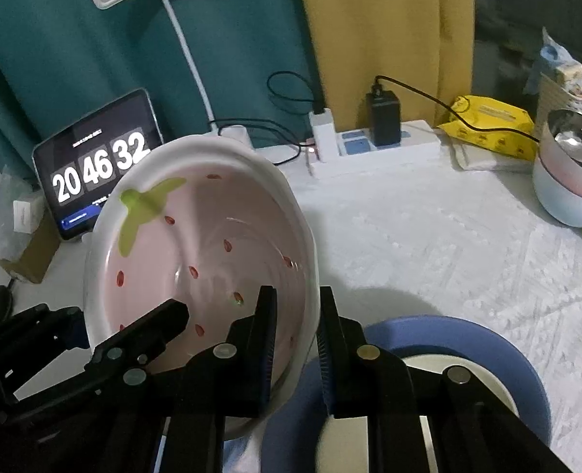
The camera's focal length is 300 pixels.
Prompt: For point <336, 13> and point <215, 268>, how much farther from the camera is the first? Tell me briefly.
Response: Around 12.7 centimetres, I think.

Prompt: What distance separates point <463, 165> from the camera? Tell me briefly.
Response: Close to 33.4 centimetres.

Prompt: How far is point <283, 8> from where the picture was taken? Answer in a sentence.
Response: It's 31.6 centimetres away.

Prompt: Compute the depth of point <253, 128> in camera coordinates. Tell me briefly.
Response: Looks like 43.7 centimetres.

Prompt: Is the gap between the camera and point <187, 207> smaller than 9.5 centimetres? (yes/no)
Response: no

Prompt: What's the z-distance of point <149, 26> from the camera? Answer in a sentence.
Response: The camera is 29.3 centimetres from point <149, 26>.

